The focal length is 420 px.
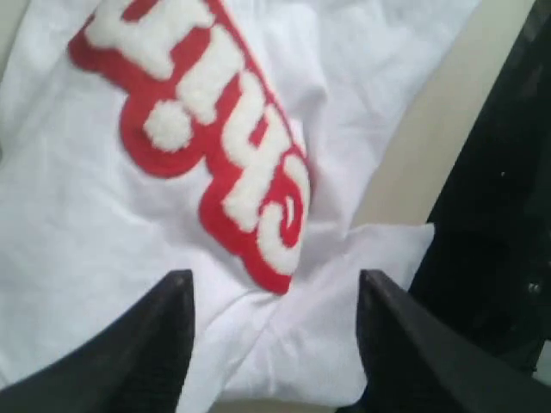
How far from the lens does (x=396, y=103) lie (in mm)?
330

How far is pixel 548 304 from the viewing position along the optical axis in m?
0.387

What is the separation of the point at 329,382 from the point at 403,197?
145mm

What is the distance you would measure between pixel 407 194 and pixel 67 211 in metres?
0.239

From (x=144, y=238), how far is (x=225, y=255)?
5.0cm

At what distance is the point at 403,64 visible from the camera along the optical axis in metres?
0.334

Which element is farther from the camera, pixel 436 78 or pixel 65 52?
pixel 436 78

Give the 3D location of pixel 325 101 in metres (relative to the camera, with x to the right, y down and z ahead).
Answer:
(0.037, -0.061, 0.301)

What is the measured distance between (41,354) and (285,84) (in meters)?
0.206

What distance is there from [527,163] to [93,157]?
36.5 cm

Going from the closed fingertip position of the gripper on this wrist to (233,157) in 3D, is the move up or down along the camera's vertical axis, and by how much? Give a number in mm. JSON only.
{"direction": "up", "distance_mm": 50}

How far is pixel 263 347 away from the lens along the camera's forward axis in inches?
10.69

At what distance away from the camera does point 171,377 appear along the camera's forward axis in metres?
0.097

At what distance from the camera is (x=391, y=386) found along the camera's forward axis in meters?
0.093

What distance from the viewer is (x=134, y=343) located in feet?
0.257

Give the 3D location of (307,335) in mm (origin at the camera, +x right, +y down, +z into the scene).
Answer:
(23, 99, 286)

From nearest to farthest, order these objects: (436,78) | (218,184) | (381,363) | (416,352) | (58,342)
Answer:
(416,352) → (381,363) → (58,342) → (218,184) → (436,78)

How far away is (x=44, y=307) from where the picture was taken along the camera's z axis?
204 millimetres

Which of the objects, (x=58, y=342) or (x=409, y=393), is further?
(x=58, y=342)

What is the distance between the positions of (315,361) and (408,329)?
0.222 meters

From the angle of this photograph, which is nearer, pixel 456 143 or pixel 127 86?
pixel 127 86

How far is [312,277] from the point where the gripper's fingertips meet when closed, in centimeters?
17.5

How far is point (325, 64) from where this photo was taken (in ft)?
0.988

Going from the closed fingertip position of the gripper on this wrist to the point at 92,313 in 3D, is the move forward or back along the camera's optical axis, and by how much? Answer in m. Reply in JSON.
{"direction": "forward", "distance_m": 0.094}

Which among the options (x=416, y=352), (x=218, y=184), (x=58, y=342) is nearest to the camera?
(x=416, y=352)

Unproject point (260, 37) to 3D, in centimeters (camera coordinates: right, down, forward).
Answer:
(-0.9, -9.6, 27.3)

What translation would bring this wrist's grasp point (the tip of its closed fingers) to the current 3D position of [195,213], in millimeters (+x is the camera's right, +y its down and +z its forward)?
(-47, -17, 125)
